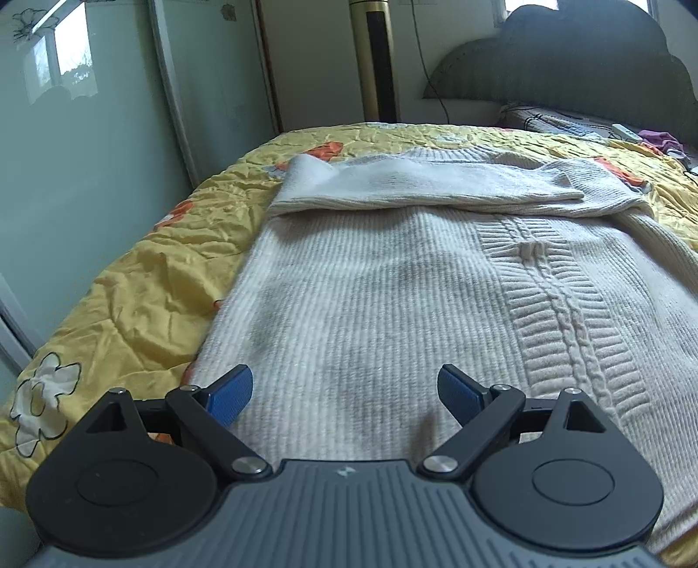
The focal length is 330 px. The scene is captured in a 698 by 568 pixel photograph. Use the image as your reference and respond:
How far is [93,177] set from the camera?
0.561 m

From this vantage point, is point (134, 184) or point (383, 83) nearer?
point (134, 184)

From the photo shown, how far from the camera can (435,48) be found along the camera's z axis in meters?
1.145

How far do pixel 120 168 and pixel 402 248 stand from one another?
0.771 m

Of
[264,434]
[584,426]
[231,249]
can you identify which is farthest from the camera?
[231,249]

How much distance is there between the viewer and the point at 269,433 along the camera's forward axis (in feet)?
0.465

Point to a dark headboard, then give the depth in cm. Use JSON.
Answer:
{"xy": [580, 70], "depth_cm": 102.2}

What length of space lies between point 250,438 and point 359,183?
0.287m

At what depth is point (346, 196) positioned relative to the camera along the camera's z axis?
316 mm

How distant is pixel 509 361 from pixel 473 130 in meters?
0.690

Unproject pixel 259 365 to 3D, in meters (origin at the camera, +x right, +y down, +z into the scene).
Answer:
(-0.048, 0.042, 0.178)

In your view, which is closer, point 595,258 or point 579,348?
point 579,348

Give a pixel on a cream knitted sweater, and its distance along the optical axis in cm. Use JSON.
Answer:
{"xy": [393, 297], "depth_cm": 22.5}

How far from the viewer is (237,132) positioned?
1155 mm

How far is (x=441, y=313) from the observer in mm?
206

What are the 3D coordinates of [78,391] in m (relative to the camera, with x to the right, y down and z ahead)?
(-0.203, 0.077, 0.177)

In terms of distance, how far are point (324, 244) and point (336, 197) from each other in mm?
59

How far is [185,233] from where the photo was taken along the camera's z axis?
0.356 metres

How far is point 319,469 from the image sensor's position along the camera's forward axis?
5.9cm
